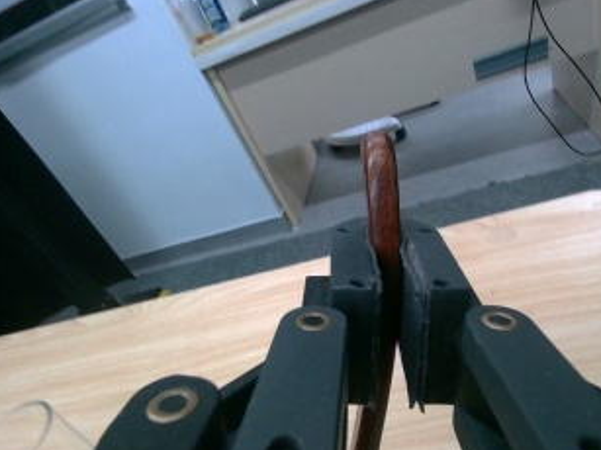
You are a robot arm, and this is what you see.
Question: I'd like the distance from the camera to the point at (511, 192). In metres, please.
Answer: 1.288 m

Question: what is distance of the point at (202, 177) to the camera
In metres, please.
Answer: 1.645 m

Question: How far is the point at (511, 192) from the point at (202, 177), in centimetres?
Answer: 109.7 cm

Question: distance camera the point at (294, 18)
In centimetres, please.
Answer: 124.3 cm

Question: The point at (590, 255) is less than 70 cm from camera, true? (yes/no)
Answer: yes

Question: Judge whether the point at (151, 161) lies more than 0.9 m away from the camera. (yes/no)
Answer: yes

